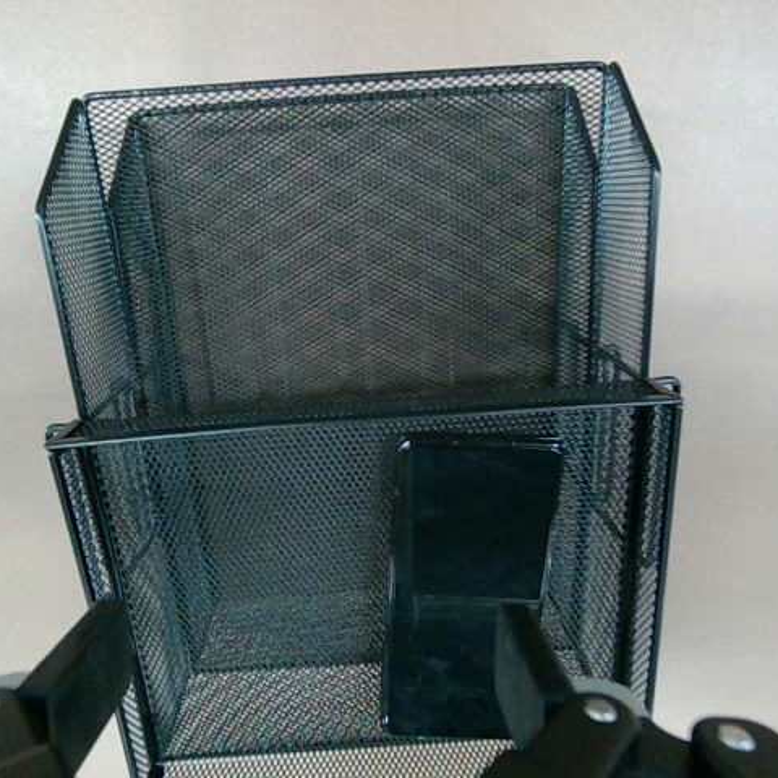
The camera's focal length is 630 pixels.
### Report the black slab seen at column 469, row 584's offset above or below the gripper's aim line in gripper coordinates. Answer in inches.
Down 1.5 inches

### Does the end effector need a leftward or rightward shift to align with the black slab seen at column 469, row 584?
Right

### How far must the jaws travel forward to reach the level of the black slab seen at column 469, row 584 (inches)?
4.4 inches

